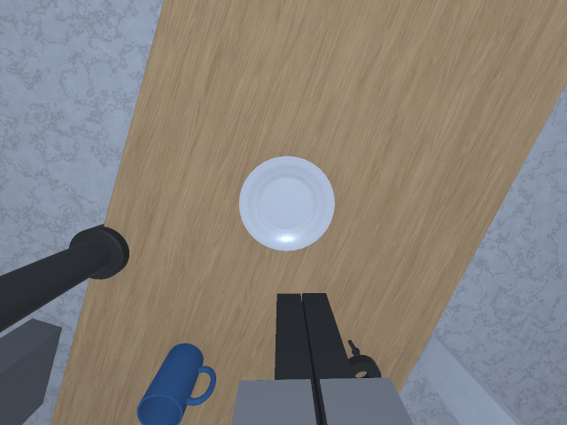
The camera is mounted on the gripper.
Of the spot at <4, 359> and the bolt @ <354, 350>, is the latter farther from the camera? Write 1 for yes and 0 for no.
0

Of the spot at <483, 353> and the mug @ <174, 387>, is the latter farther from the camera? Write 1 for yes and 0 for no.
0

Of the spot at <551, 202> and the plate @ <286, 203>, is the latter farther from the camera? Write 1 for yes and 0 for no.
0

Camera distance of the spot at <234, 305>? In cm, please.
45.7 centimeters.

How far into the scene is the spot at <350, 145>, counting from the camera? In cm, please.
41.1 centimeters.

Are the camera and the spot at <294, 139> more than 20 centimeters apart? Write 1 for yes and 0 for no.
1

